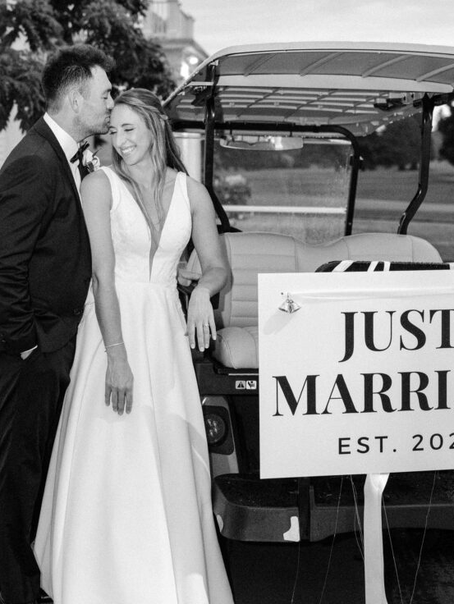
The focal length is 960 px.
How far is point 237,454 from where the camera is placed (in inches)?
147

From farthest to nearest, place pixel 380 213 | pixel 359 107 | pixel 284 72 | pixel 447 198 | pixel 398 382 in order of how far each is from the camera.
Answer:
pixel 447 198, pixel 380 213, pixel 359 107, pixel 284 72, pixel 398 382

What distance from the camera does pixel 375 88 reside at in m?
4.76

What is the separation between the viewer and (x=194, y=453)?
11.3ft

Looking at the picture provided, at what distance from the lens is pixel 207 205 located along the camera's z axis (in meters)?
3.54

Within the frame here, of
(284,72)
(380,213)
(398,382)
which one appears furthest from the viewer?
(380,213)

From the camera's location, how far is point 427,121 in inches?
205

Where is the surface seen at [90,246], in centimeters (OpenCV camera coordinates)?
(-48, -20, 338)

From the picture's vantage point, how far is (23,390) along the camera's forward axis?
3.36 metres

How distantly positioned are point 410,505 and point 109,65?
1.93 meters

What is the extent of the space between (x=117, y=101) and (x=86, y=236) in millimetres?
508

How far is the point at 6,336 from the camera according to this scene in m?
3.25

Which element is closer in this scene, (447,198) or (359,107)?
(359,107)

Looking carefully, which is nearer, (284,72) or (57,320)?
(57,320)

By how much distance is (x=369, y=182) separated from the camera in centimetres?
5380

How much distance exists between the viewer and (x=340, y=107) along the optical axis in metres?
5.66

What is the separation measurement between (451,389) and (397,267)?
455mm

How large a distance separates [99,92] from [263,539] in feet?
5.52

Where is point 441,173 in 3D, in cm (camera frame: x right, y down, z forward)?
(1282, -769, 5742)

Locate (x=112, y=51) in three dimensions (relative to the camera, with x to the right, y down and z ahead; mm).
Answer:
(-1446, -3155, 11953)

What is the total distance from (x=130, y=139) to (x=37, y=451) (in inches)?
45.7

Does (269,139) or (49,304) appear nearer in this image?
(49,304)

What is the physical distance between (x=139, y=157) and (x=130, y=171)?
7cm
